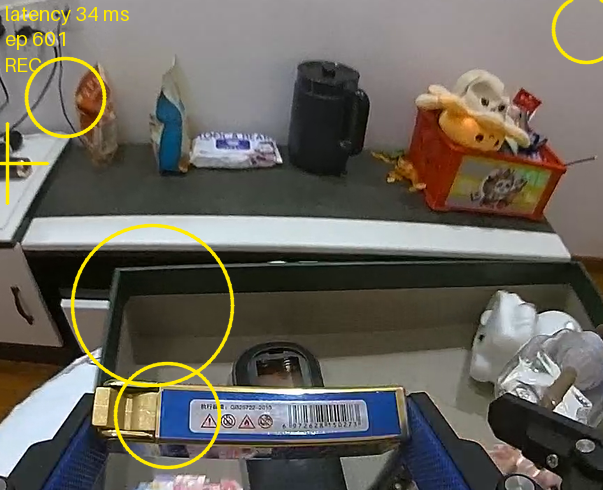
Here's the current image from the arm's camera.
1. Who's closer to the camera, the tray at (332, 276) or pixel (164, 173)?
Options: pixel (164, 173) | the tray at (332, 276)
the tray at (332, 276)
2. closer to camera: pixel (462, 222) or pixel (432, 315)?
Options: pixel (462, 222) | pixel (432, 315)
pixel (432, 315)
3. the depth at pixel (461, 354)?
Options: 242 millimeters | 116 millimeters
242 millimeters
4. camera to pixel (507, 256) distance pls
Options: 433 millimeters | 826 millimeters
826 millimeters
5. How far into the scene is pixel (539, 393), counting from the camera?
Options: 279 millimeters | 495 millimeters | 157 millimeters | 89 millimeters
157 millimeters
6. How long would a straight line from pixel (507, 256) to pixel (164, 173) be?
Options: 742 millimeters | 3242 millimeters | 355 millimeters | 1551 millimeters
742 millimeters
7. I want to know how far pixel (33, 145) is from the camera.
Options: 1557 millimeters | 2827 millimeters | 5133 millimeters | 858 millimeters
858 millimeters
